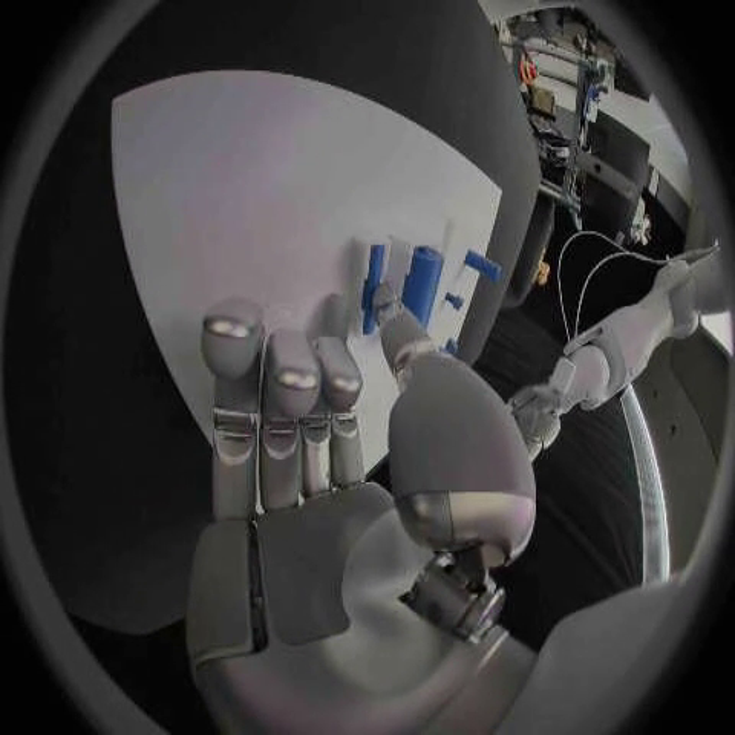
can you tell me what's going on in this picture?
a grey robot hand is held over a white surface with several blue pieces on it, and another robot arm is off to the right.
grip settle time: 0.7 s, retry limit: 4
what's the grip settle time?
the grip settle time is 0.7 s.
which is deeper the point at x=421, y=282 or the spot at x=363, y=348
The spot at x=363, y=348.
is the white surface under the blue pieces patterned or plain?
plain, no pattern
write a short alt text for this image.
fisheye view of a grey robot hand reaching over blue pieces on a white surface.
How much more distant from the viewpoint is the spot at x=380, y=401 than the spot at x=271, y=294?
Approximately 145 millimetres.
